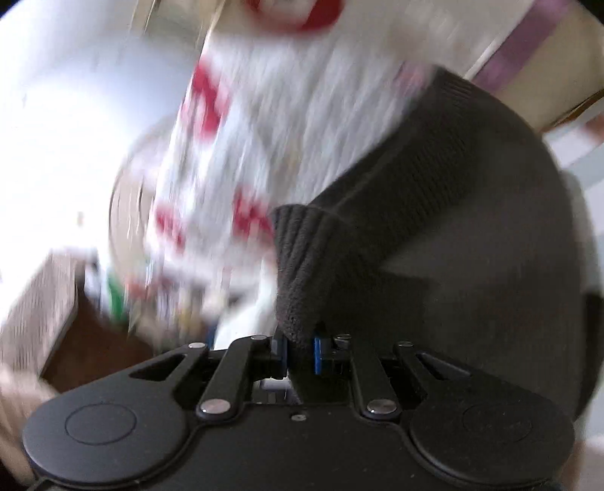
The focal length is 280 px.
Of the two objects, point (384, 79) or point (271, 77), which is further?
point (271, 77)

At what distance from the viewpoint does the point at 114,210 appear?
1431mm

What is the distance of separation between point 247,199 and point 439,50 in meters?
0.56

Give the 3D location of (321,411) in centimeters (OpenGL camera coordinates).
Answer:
(0.6, -3.5, -6.1)

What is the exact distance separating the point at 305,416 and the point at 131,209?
177.4 centimetres

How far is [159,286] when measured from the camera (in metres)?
1.06

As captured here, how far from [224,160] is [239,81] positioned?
21.0 centimetres

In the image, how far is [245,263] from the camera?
0.93m

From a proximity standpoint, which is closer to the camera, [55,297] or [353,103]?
[353,103]

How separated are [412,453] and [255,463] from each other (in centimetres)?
3.2

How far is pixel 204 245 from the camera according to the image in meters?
0.97

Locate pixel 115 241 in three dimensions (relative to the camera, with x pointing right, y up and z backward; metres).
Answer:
(-1.033, 0.123, -1.374)

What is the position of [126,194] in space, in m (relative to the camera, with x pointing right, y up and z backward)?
(-1.063, 0.427, -1.497)

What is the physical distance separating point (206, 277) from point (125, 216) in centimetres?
82.7

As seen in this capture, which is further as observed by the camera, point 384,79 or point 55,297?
point 55,297

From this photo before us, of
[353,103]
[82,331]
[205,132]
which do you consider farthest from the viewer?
[82,331]

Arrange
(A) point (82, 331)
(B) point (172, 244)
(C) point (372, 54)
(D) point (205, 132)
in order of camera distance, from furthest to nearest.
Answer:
1. (B) point (172, 244)
2. (A) point (82, 331)
3. (D) point (205, 132)
4. (C) point (372, 54)

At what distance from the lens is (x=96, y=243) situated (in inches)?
54.24

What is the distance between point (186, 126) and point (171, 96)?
1.66 metres

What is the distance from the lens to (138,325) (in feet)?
3.55

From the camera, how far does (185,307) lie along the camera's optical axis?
1.04 meters

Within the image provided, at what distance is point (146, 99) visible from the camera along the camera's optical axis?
1.72 meters

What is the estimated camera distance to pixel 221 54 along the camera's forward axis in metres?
0.45
